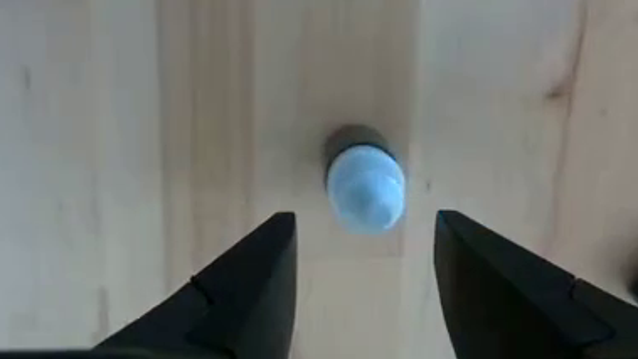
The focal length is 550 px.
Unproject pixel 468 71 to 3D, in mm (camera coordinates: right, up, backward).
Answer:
(41, 30, -149)

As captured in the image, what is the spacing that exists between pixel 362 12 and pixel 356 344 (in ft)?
0.326

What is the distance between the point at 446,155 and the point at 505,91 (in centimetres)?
2.4

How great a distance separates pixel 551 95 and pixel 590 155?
0.072ft

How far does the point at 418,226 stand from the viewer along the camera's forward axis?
16.2cm

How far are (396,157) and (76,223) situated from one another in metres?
0.094

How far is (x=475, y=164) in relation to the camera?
15.7cm

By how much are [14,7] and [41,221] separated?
0.060m

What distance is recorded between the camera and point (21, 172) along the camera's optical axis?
157 millimetres

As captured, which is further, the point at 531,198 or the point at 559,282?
the point at 531,198

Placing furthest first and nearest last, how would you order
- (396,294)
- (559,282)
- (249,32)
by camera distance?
(396,294) → (249,32) → (559,282)

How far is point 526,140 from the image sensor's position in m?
0.155

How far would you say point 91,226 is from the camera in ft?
0.529

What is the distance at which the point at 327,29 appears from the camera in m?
0.146

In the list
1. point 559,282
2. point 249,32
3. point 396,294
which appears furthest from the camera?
point 396,294

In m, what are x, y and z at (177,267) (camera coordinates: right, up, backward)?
(-0.042, -0.026, -0.165)

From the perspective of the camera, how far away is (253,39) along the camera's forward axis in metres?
0.147

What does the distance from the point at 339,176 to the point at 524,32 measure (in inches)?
2.50

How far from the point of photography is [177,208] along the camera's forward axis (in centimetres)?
16.0

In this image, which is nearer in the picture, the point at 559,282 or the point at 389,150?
the point at 559,282

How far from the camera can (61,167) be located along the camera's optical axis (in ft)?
0.512

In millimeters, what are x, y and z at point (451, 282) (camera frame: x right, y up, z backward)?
(23, -18, -96)

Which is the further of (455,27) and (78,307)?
(78,307)
